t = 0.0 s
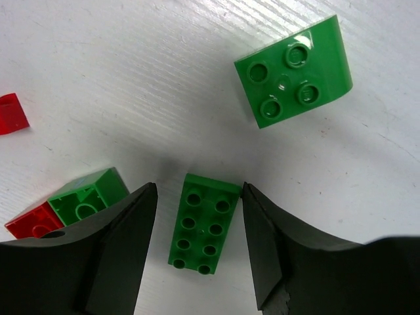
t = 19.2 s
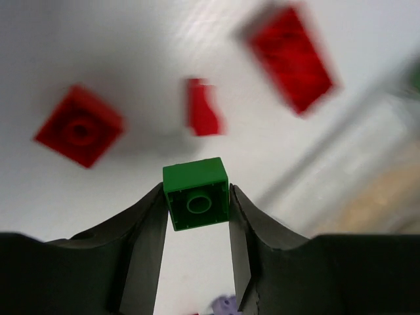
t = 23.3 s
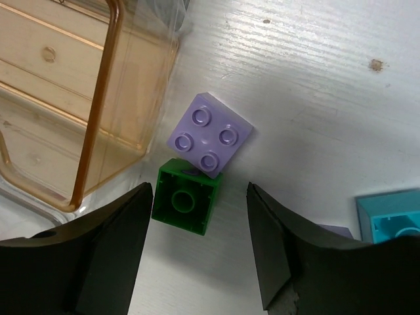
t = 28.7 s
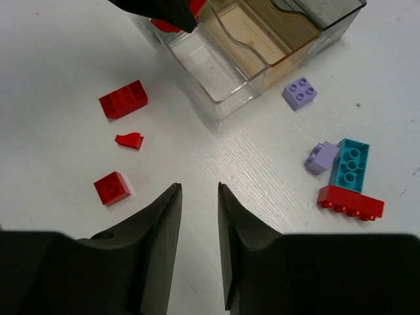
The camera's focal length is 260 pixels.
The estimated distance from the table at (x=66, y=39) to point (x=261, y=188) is 0.388 metres.
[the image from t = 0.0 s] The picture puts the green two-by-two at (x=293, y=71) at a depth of 0.102 metres.
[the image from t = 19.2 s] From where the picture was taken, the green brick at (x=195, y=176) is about 0.134 metres away.
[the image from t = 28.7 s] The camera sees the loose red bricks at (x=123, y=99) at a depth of 0.357 metres.
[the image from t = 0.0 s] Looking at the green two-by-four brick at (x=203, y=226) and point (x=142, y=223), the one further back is the green two-by-four brick at (x=203, y=226).
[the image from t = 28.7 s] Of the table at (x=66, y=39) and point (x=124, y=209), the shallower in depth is point (x=124, y=209).
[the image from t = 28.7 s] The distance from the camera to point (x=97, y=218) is 0.335 metres.
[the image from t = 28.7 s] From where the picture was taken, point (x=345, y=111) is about 0.352 metres away.
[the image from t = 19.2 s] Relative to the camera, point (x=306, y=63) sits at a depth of 0.150 metres.
